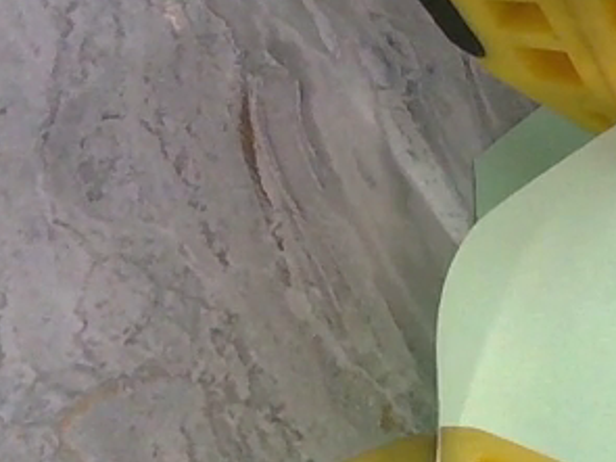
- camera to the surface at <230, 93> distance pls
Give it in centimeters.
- Roughly 16 centimeters.
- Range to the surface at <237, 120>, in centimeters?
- Maybe 16 centimeters.
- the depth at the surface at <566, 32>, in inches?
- Estimated at 4 inches.
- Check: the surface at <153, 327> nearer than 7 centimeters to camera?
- no
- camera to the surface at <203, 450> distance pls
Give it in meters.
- It's roughly 0.13 meters from the lens.
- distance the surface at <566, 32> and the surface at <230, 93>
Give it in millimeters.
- My estimate is 74 millimeters.
